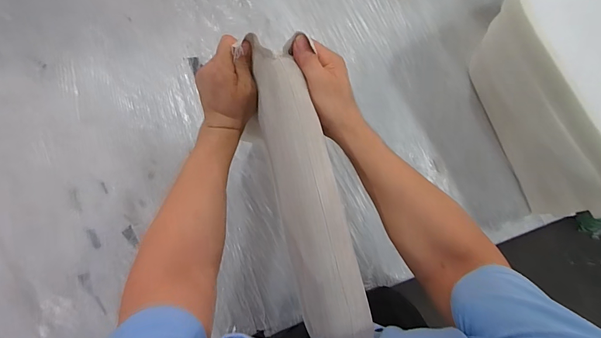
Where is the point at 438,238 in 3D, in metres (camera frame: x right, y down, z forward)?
(0.157, 0.080, 0.397)

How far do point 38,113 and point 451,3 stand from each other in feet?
3.43

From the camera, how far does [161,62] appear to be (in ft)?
2.89

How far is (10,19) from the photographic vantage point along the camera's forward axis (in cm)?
89.0

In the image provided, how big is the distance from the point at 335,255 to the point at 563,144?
53.6 cm

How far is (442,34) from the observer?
88.0 cm

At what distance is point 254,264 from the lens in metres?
0.82

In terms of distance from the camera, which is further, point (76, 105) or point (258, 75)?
point (76, 105)

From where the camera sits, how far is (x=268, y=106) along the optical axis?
46.7cm

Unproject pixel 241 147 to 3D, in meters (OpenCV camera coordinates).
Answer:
(-0.141, -0.051, 0.840)

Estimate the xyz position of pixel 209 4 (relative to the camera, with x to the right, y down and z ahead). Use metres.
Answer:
(-0.228, -0.409, 0.895)

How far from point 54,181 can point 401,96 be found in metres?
0.85

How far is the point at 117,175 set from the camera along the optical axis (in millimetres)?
851

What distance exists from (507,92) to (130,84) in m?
0.85

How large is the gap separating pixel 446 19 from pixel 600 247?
3.921 ft

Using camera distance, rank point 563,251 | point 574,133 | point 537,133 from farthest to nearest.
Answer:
point 563,251
point 537,133
point 574,133

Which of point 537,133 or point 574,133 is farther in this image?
point 537,133

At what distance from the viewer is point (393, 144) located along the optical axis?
0.85 metres

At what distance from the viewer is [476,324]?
1.035 feet

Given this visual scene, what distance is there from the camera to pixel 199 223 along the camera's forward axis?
0.42 m

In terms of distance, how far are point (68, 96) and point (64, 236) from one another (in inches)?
13.17

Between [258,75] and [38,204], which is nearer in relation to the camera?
[258,75]

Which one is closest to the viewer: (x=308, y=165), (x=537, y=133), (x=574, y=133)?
(x=308, y=165)
